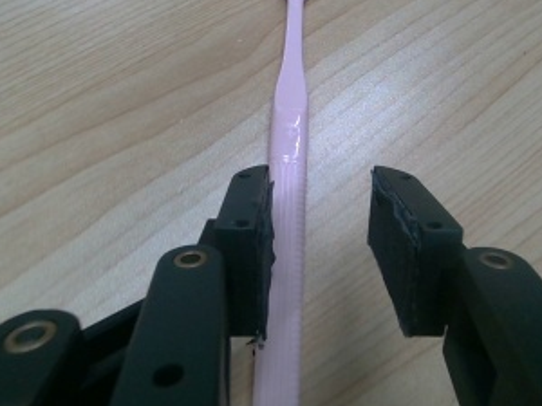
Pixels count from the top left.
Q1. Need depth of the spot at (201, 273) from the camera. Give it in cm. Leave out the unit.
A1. 7.1

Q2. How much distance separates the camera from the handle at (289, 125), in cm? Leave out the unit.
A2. 13.8

